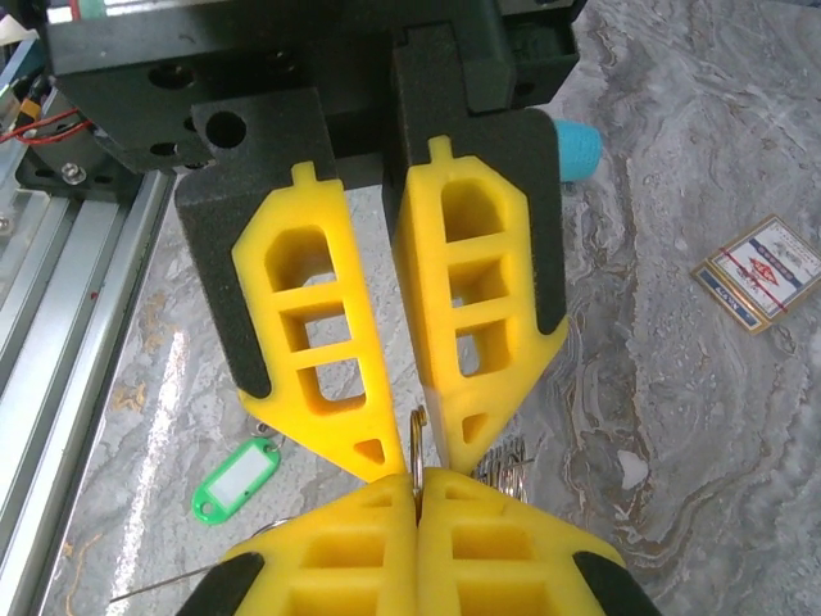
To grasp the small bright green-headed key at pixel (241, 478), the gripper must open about 22 millimeters.
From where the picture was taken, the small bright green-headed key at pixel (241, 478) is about 252 millimeters away.
